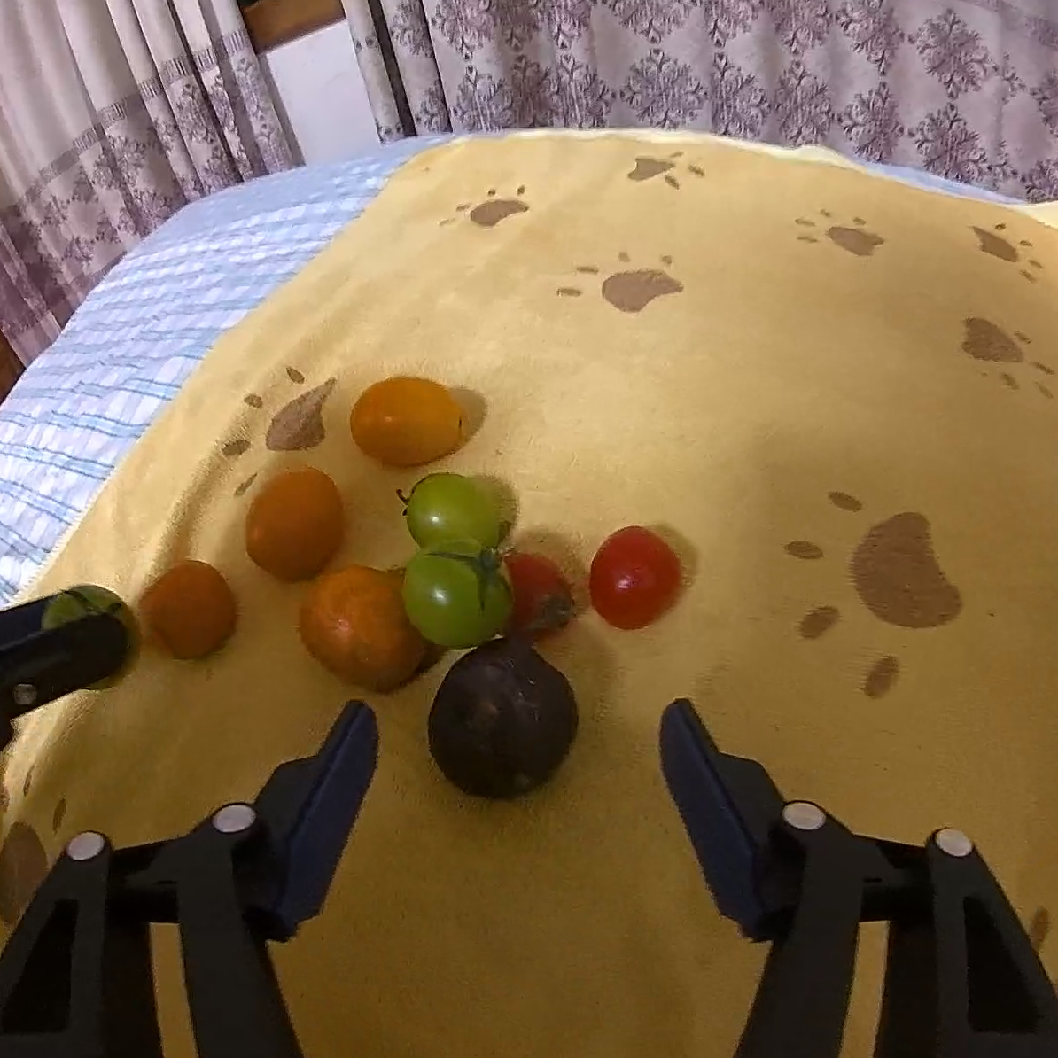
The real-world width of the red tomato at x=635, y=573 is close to three centimetres.
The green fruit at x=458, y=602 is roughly three centimetres across.
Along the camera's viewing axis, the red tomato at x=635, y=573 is fourteen centimetres out.
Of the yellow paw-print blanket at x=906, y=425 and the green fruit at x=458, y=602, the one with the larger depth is the yellow paw-print blanket.
